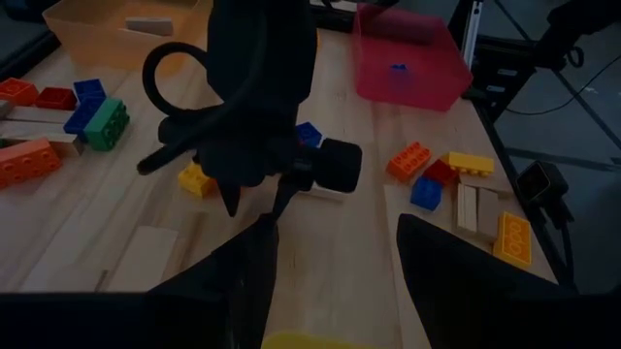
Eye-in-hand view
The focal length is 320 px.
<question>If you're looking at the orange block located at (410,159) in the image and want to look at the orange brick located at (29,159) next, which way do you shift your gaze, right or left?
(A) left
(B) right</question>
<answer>A</answer>
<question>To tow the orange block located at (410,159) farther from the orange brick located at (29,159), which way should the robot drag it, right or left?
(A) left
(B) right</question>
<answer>B</answer>
